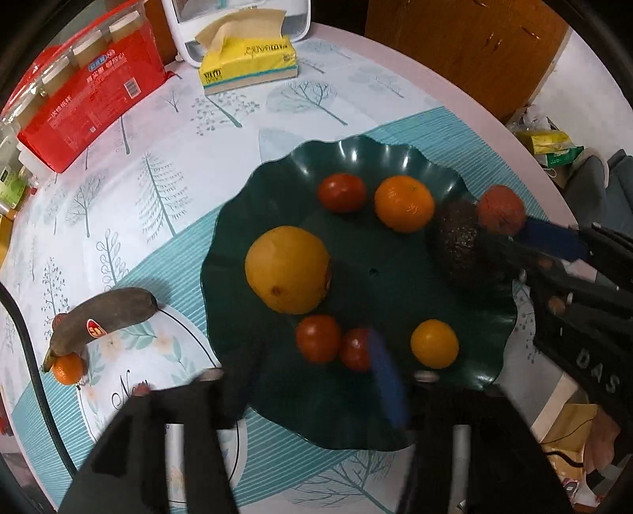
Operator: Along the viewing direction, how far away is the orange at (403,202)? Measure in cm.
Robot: 15.9
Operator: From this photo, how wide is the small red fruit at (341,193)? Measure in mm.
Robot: 36
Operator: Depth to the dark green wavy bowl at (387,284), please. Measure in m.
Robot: 0.170
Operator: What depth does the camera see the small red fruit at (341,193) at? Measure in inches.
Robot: 6.6
